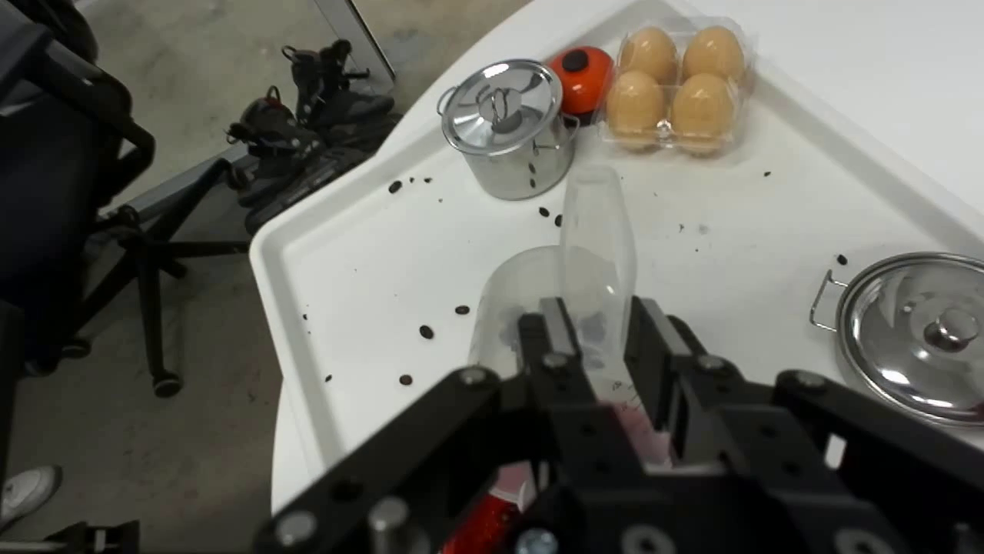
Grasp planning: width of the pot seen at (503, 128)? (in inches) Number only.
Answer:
3.3
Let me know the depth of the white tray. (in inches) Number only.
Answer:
19.6
